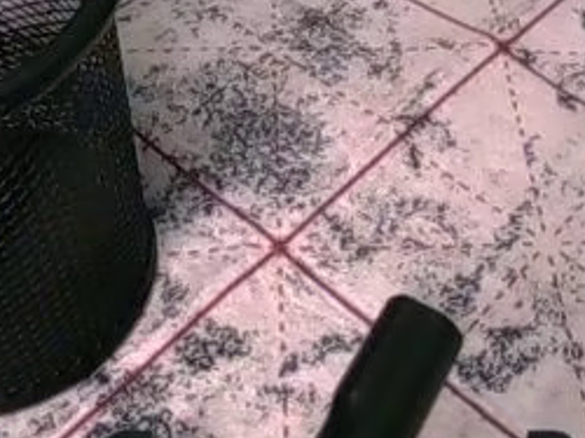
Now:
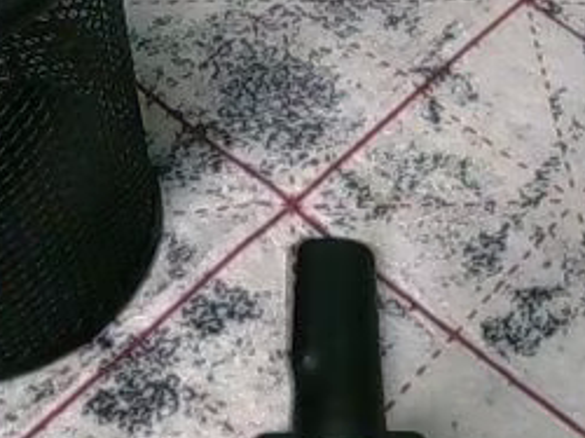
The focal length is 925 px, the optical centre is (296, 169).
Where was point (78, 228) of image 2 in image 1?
[79, 273]
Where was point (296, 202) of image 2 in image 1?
[282, 244]
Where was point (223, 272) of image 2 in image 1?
[214, 311]
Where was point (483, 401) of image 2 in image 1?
[456, 435]
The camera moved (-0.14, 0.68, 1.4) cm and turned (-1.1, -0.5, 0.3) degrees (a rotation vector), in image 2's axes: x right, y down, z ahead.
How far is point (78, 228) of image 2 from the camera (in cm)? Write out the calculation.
Match in image 1: (79, 273)
Lens distortion: small
Corrected for the turn = (79, 273) rotated by (1.1, 0.5, -0.3) degrees = (88, 256)
Shift in y = 256 - 228 = 28 px
Pixels from centre = 256 - 169 = 87 px
Depth = (focal length · move down - pixels from centre · move ahead) / shift = (925 · 0.68 - 87 · 1.4) / 28 = (629 - 121.8) / 28 = 507.2 / 28 = 18.1 cm
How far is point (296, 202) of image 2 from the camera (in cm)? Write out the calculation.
Match in image 1: (282, 244)
Lens distortion: small
Corrected for the turn = (282, 244) rotated by (1.1, 0.5, -0.3) degrees = (290, 226)
Shift in y = 226 - 202 = 24 px
Pixels from centre = 226 - 169 = 57 px
Depth = (focal length · move down - pixels from centre · move ahead) / shift = (925 · 0.68 - 57 · 1.4) / 24 = (629 - 79.8) / 24 = 549.2 / 24 = 22.9 cm
